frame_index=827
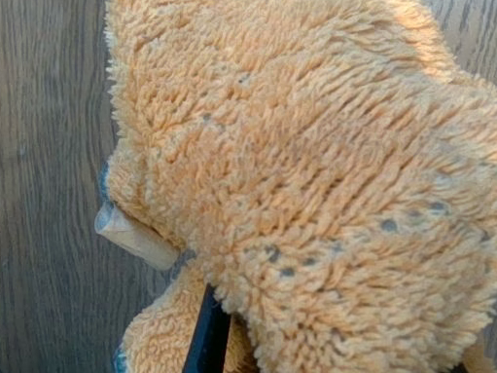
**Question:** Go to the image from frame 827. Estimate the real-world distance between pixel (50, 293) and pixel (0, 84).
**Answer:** 0.161 m

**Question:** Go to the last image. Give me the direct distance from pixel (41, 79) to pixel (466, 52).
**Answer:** 0.270 m

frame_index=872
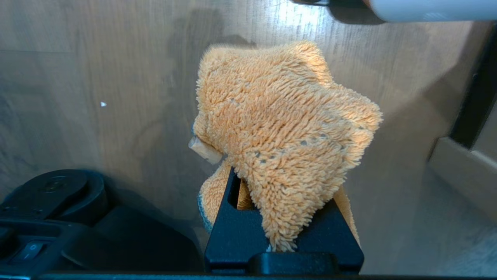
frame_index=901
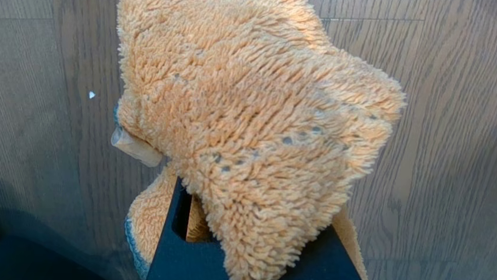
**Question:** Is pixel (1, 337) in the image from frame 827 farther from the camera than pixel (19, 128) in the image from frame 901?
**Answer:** yes

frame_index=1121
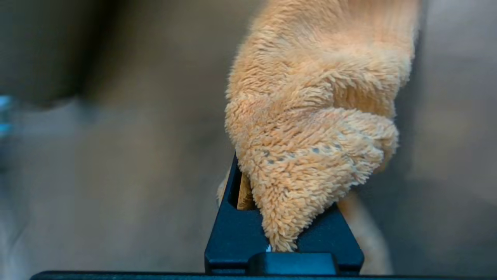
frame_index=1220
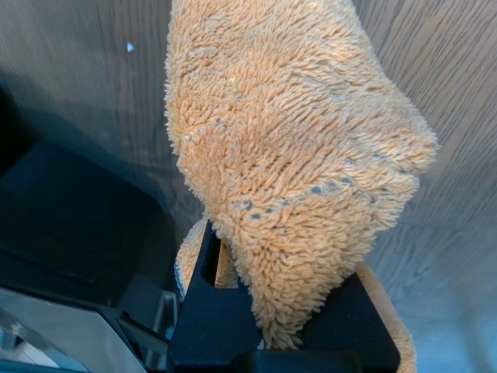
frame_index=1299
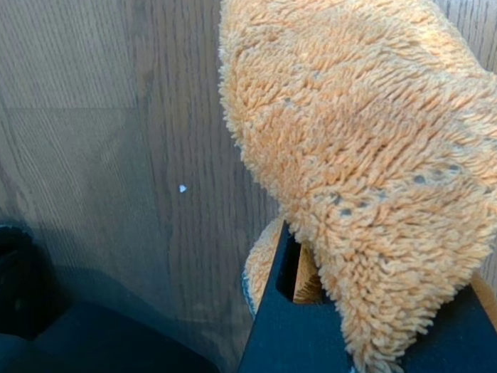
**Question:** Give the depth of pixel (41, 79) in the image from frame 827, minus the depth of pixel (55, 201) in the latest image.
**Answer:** -0.094 m

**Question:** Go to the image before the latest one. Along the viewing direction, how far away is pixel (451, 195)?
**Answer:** 0.490 m

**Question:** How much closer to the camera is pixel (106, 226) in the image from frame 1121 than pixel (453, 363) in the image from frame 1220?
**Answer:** 0.534 m

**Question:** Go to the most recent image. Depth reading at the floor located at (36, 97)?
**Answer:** 0.457 m

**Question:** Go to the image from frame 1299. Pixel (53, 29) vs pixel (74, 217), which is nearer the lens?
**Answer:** pixel (53, 29)

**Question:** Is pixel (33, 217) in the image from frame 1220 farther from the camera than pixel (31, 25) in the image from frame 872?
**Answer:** no

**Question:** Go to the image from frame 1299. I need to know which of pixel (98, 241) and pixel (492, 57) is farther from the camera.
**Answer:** pixel (98, 241)

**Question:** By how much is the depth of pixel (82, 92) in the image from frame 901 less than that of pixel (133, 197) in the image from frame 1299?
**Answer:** 0.080 m

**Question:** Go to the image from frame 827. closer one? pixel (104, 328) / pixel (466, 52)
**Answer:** pixel (466, 52)

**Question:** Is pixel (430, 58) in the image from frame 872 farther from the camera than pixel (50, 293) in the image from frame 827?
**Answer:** no

